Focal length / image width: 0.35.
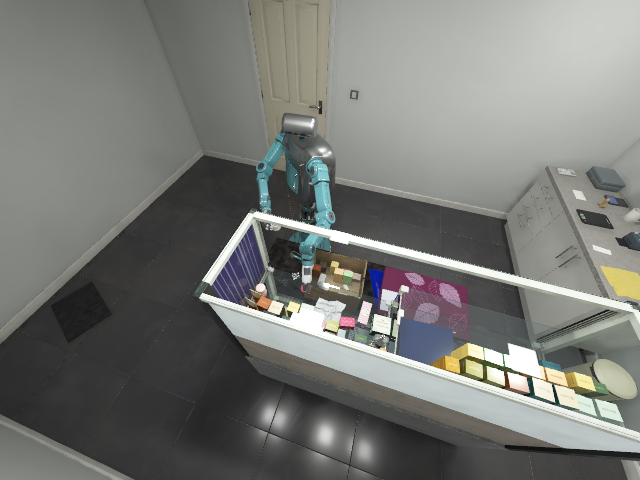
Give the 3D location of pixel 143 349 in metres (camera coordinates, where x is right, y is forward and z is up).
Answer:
(-1.513, 2.098, -0.939)

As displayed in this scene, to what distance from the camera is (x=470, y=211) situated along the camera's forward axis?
324.0 centimetres

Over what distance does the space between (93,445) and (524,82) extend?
4.397 metres

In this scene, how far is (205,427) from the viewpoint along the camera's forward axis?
5.848 ft

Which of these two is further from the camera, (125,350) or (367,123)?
(367,123)

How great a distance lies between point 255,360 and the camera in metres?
1.551

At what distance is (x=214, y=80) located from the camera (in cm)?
294.2

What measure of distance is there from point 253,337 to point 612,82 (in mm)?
3286

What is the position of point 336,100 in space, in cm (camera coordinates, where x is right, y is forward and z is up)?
(18.2, 270.2, 154.0)

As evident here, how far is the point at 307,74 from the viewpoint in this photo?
102.26 inches

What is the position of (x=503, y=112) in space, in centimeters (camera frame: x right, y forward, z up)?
(175.2, 233.7, 121.7)

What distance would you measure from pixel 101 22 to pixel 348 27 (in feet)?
7.384

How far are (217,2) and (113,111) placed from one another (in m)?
1.495

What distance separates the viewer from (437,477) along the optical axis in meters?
1.650

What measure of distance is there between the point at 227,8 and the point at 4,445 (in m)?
3.689

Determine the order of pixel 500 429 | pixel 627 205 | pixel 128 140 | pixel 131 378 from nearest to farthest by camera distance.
pixel 500 429
pixel 131 378
pixel 627 205
pixel 128 140

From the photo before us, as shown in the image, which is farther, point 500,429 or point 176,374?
point 176,374

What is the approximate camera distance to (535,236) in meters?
2.404

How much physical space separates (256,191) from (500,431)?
3.236 metres

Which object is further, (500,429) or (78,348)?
(78,348)

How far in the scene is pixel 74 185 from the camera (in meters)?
2.342

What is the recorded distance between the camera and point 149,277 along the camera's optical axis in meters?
2.527

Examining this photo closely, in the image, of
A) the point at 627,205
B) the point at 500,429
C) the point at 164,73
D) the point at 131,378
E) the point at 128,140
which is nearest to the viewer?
the point at 500,429
